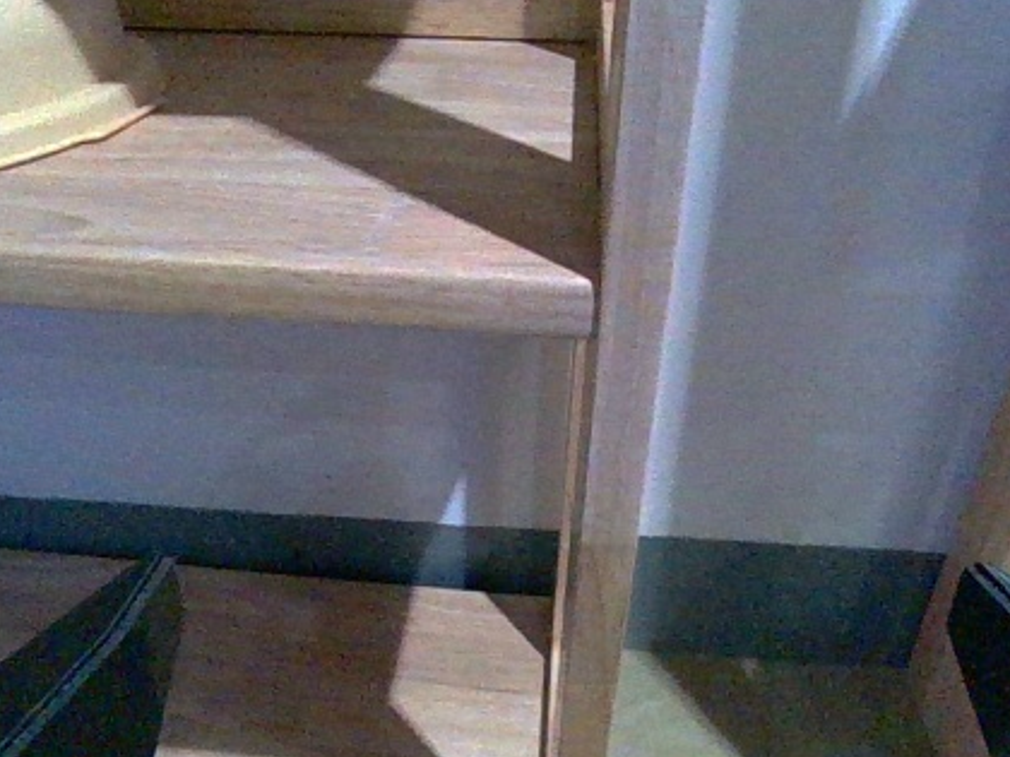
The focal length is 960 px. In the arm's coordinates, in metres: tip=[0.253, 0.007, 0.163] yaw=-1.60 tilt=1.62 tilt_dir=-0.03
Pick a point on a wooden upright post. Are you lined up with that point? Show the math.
Wooden upright post: at (633, 385)
Where the gripper would land if it went straight down: below the picture
Error right in the picture: about 0.033 m
Error up in the picture: about 0.142 m
Picture right, in the arm's axes = (cos(yaw), sin(yaw)) = (cos(-1.60), sin(-1.60)) = (-0.029, -1.000)
Picture up, in the arm's axes = (-sin(yaw), cos(yaw)) = (1.000, -0.029)
Move = error right * picture right + error up * picture up = 0.033 * (-0.029, -1.000) + 0.142 * (1.000, -0.029) = (0.141, -0.037) m
New position = tip + move = (0.253, 0.007) + (0.141, -0.037) = (0.394, -0.030) m
Distance to move = sqrt(0.141^2 + (-0.037)^2) = 0.146 m
Lined up (within 0.02 m)? 0.146 >= 0.02, so no
